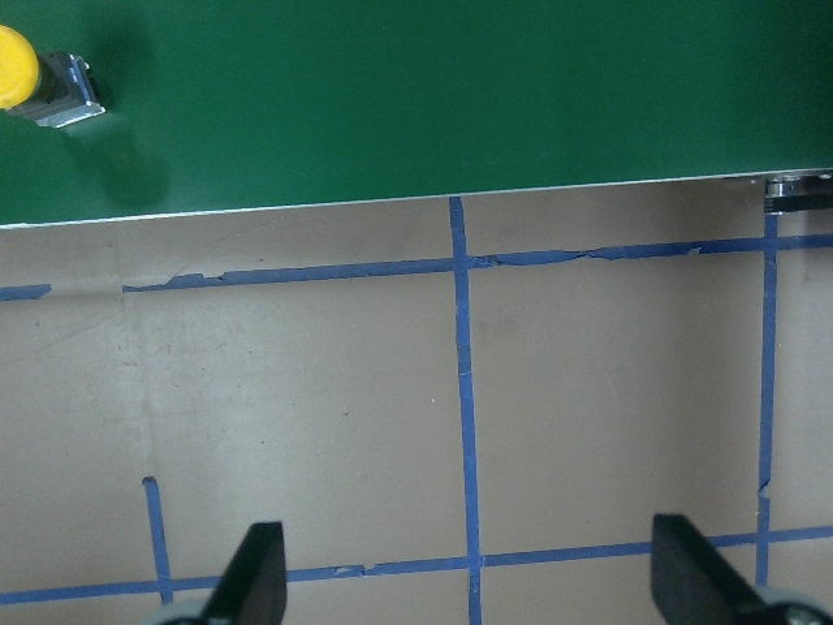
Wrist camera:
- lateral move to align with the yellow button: left: 0.209 m
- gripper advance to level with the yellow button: 0.153 m
